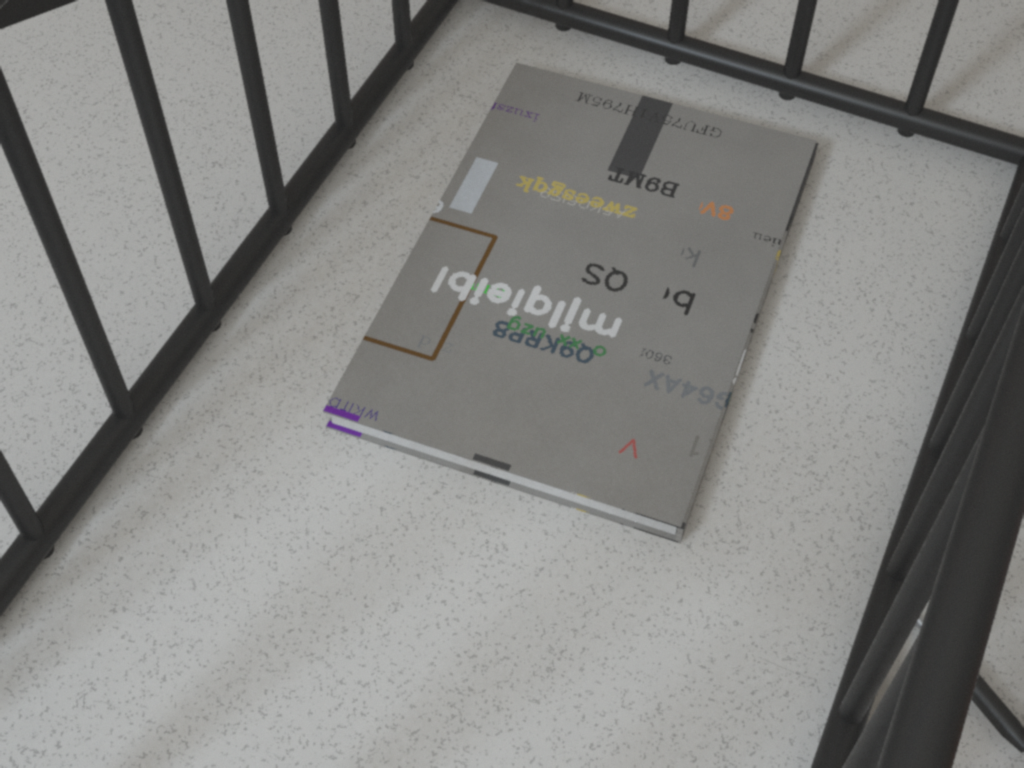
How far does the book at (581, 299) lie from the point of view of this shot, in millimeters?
484
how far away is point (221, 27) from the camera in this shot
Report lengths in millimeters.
582
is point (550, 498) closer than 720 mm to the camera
Yep.
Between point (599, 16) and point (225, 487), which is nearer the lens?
point (225, 487)
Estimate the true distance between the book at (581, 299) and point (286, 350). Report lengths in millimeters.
106
